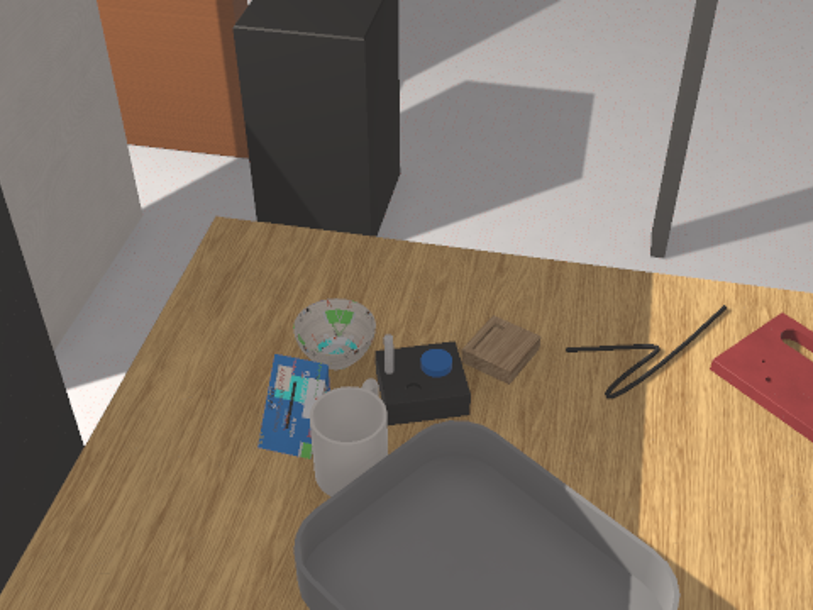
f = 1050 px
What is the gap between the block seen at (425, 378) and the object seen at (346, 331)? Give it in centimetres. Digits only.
0.7
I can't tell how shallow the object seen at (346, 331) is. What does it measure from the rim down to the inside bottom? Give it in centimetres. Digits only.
4.4
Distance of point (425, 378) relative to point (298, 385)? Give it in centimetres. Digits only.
12.8
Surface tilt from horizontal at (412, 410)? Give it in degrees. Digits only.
89
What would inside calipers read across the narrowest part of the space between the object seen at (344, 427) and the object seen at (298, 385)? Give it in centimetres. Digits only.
0.8
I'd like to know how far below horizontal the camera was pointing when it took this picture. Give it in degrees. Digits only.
42
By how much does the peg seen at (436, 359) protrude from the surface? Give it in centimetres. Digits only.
0.9
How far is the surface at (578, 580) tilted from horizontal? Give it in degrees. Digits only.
0
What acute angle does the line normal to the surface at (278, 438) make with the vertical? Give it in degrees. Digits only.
48
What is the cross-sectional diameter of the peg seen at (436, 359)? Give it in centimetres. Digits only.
3.2
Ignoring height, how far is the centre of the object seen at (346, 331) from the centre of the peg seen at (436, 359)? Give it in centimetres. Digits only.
11.4
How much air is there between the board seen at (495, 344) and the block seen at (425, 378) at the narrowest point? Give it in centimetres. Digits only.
0.7
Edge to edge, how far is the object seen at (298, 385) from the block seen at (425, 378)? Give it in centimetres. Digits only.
5.2
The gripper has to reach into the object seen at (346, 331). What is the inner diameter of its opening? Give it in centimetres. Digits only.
8.3
